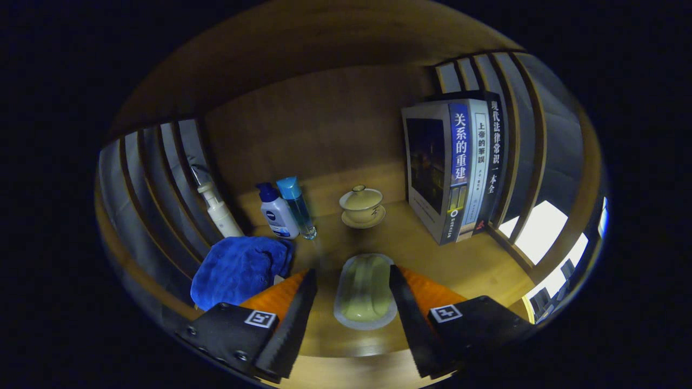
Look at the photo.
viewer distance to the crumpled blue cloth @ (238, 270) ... 7.9 inches
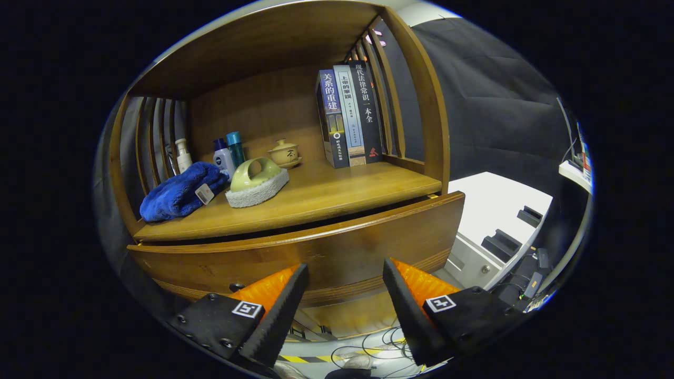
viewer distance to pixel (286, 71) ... 15.2 inches
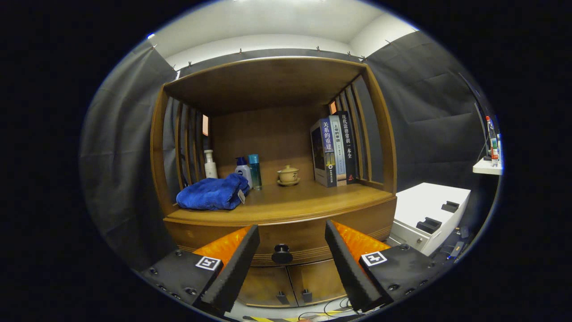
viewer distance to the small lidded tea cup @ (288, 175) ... 21.6 inches
